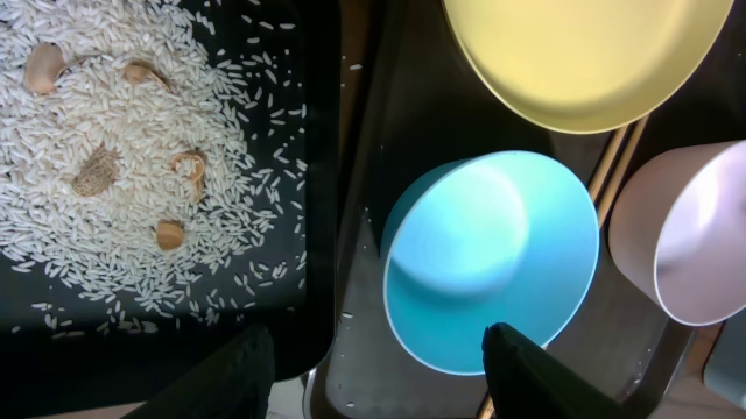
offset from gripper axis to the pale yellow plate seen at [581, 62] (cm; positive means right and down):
12.0, -5.4
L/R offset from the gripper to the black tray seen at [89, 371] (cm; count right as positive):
-13.2
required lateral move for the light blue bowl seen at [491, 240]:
right
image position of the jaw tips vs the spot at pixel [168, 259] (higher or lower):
lower
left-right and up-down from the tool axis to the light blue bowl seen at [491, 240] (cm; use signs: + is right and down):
7.2, 4.8
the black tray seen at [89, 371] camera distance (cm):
17.3
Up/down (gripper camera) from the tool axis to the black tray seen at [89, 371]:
down
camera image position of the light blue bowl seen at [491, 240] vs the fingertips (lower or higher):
higher
